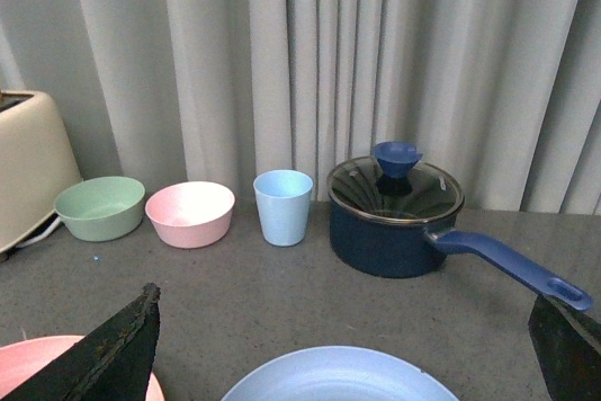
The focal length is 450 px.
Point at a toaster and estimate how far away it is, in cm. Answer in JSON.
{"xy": [9, 161], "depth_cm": 54.5}
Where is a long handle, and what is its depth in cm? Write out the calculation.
Position in the image: (510, 261)
Edges: (441, 234), (591, 297)
Apparent size = √((591 - 441)² + (297 - 234)²) = 163 px
Physical size ≈ 15.4 cm
Depth = focal length · physical size / apparent size = 450 · 15.4 / 163 = 42.5 cm
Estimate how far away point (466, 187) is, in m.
0.714
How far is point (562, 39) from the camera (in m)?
0.539
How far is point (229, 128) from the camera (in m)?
0.654
